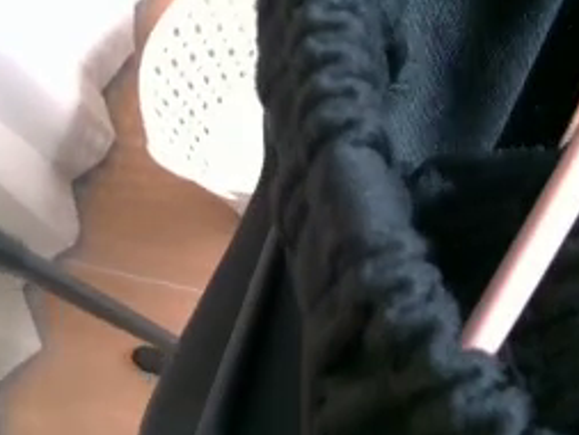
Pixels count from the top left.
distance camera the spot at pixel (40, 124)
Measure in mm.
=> Approx. 1207 millimetres.
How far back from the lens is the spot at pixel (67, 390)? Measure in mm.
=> Approx. 1294 millimetres.
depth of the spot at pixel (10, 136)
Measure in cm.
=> Approx. 115.0 centimetres.
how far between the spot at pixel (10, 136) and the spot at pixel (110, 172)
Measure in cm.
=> Approx. 32.4 centimetres.
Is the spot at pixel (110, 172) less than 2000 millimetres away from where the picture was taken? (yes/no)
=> Yes.
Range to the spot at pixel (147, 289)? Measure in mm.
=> Approx. 1353 millimetres.
